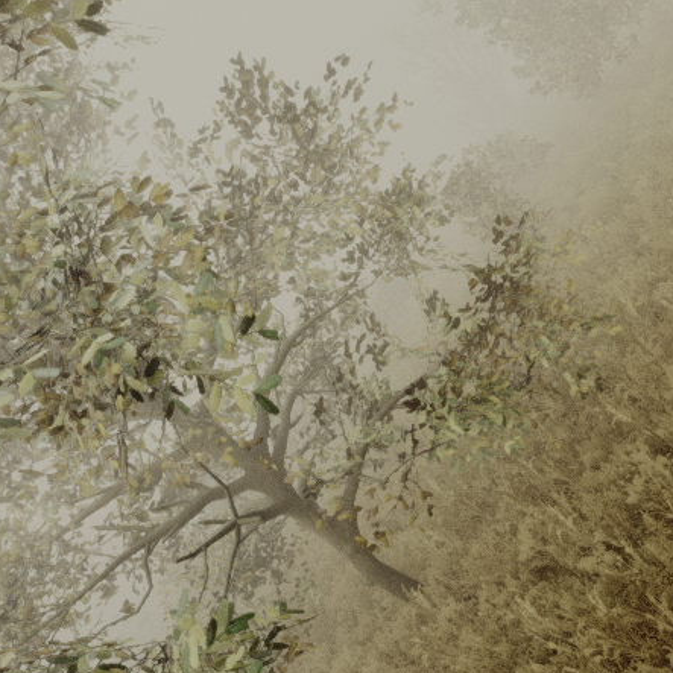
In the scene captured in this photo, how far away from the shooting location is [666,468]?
13.5ft

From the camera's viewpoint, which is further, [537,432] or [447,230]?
[447,230]

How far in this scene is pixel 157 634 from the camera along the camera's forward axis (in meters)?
26.0

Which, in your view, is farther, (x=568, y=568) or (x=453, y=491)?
(x=453, y=491)

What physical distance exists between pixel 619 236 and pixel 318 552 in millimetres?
9038

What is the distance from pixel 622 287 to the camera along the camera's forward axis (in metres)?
6.20

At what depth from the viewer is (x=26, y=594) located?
5.62 m

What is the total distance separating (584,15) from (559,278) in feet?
27.9

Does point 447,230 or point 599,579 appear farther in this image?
point 447,230

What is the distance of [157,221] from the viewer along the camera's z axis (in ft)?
8.03

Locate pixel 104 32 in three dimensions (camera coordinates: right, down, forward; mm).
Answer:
(-991, -1315, 2267)

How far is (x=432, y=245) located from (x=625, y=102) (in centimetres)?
1582

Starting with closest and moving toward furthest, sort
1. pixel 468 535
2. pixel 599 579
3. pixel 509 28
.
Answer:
pixel 599 579, pixel 468 535, pixel 509 28

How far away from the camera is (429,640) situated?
5168 millimetres

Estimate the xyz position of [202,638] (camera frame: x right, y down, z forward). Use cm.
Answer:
(-63, 145, 236)

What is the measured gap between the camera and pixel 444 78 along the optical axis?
31724mm

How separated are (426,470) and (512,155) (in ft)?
37.0

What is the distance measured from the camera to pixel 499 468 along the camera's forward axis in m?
6.49

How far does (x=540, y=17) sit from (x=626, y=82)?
2.81 metres

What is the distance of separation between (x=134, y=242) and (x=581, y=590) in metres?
4.83

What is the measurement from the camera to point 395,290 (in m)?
22.8

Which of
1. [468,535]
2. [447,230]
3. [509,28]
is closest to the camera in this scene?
[468,535]

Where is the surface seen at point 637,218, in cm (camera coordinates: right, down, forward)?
(463, -181, 708)
